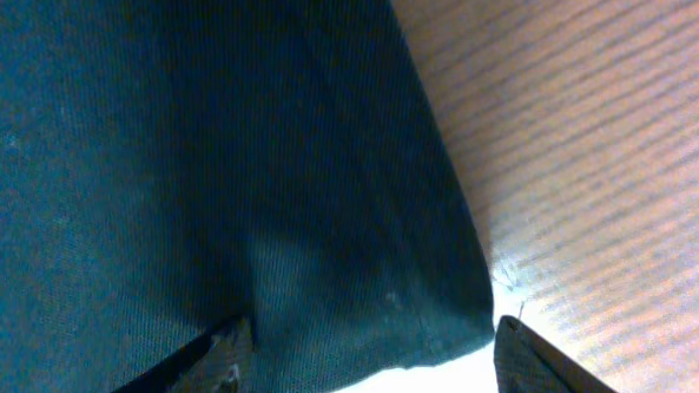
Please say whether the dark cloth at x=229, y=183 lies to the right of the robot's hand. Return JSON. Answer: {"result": false}
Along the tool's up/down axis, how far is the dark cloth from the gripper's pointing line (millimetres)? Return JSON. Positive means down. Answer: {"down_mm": -39}
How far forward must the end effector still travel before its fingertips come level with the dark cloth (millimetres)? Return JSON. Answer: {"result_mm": 11}
